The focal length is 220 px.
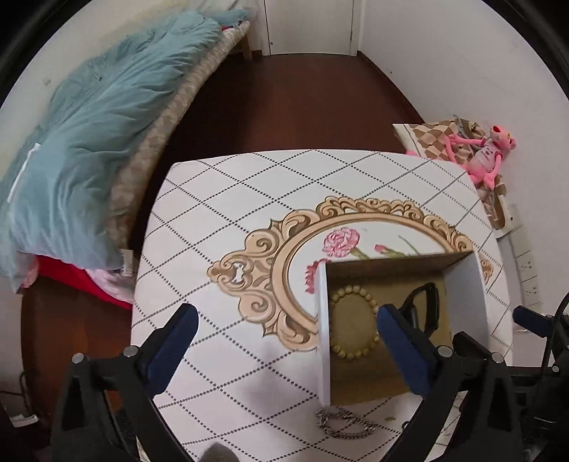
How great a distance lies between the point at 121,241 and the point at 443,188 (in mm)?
583

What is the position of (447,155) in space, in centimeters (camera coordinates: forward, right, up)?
(59.9, 60.1, 31.8)

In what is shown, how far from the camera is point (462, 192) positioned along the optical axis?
28.2cm

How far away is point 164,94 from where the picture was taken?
40.1cm

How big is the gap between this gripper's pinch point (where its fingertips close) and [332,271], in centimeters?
8.4

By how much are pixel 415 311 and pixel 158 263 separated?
31.5 cm

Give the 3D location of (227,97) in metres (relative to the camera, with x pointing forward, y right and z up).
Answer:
(1.191, -0.391, 0.960)

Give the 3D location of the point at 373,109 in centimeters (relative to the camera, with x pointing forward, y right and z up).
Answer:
(108.2, 53.6, 80.6)

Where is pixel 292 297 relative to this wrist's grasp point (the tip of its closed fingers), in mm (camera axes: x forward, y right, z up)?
(103, 8, -27)

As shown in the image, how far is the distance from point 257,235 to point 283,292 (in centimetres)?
7.7

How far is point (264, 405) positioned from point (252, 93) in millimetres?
1545

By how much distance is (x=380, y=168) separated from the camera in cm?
30.4

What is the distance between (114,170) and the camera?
29.3 cm

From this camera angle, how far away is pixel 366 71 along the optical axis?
1.368 meters

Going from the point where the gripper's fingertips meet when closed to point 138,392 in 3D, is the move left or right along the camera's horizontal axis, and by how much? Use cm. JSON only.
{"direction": "left", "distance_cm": 4.5}

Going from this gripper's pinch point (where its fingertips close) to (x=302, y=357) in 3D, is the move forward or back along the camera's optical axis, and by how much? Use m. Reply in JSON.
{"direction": "forward", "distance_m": 0.076}

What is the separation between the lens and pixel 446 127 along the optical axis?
23.61 inches

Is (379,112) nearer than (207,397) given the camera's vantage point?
No

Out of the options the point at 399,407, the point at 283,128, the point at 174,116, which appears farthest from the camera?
the point at 283,128

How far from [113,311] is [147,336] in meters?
0.727

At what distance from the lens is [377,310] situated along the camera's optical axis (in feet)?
0.705

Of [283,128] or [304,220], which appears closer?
[304,220]

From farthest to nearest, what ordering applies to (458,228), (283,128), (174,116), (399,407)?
1. (283,128)
2. (174,116)
3. (458,228)
4. (399,407)

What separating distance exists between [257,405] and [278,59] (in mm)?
2261

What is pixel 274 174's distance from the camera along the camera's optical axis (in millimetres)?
305

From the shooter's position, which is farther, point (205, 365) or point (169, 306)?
point (169, 306)

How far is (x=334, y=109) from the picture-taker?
1077mm
